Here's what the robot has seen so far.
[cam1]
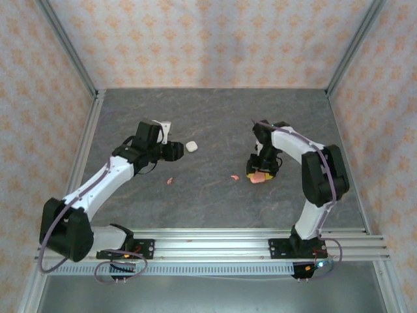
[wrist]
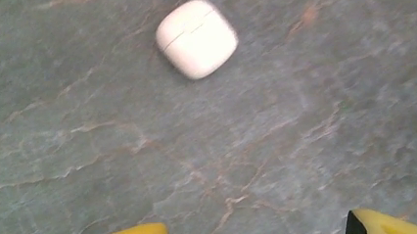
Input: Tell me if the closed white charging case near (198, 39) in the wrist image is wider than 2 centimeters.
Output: yes
